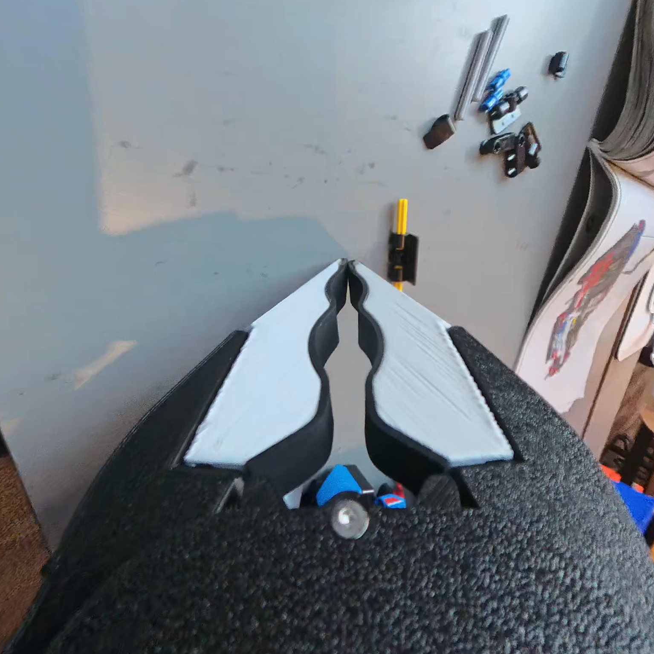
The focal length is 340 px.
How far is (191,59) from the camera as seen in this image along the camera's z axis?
0.317ft

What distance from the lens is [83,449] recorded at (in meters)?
0.125

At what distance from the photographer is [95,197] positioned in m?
0.099

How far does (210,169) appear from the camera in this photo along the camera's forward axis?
4.36 inches

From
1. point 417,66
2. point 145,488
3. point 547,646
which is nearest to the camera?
point 547,646

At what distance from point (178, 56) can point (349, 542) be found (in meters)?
0.125

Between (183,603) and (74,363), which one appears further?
(74,363)

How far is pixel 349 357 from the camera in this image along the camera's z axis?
178mm

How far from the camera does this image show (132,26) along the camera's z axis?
88mm

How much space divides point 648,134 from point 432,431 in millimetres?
271

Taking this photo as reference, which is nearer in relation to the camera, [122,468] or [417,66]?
[122,468]

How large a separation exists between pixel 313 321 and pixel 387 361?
26 millimetres

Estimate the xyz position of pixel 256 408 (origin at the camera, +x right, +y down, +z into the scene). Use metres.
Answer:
(-0.015, 0.017, 0.077)

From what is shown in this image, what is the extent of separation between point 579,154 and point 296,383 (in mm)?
279

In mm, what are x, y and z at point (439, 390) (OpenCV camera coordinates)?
(26, 14, 78)

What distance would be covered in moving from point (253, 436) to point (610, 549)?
0.202 feet

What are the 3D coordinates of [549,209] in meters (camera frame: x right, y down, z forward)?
(0.163, -0.087, 0.232)

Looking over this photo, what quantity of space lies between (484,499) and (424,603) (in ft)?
0.067

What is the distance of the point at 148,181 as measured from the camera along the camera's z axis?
0.340 ft

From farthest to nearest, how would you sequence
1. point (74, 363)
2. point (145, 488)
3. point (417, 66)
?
point (417, 66)
point (74, 363)
point (145, 488)

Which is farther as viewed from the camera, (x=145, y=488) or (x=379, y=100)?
(x=379, y=100)

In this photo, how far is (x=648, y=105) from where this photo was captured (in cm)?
19.6

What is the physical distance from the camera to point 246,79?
10.6cm
